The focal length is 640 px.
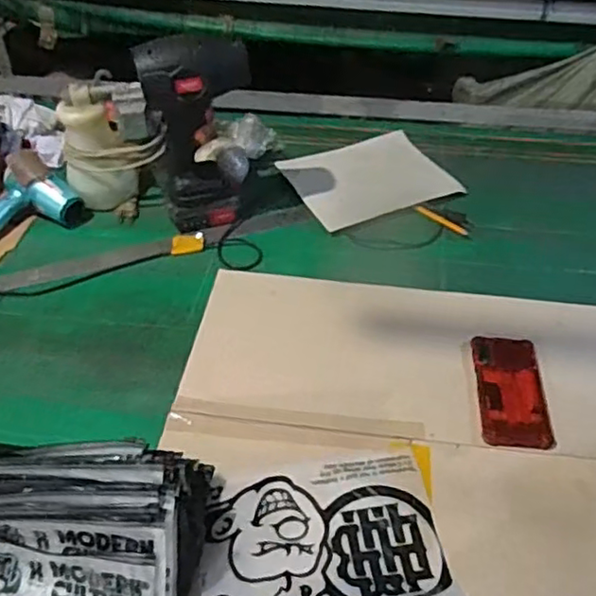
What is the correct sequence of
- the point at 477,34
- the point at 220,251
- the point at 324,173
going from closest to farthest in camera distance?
the point at 220,251, the point at 324,173, the point at 477,34

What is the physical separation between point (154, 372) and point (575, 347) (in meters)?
0.547

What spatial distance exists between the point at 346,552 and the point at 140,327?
41.6 centimetres

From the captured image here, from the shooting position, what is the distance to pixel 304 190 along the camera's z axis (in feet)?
3.564

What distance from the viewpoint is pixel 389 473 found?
706mm

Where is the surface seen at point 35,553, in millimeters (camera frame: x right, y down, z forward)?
(-245, 239, 599)

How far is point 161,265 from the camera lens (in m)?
0.980

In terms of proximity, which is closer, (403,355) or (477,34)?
(403,355)

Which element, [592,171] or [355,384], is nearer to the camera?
[355,384]

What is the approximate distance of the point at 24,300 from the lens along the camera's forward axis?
0.943m

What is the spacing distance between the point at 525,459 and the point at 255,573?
32.7cm

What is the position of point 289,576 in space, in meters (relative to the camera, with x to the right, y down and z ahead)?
(-0.009, 0.273, 0.624)

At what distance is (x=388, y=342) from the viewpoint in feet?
2.805

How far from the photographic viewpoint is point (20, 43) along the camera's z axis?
205.8 cm

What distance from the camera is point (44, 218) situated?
1055mm

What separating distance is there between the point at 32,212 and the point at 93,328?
0.289m

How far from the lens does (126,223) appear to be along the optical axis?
106.0cm

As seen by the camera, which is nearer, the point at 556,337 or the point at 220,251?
the point at 556,337

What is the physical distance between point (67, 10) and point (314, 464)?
1788 mm

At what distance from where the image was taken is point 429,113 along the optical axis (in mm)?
1310

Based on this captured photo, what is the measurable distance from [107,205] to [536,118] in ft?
2.779

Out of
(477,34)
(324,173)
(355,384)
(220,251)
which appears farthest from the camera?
(477,34)

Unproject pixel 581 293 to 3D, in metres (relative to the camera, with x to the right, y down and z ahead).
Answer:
(0.418, -0.006, 0.938)
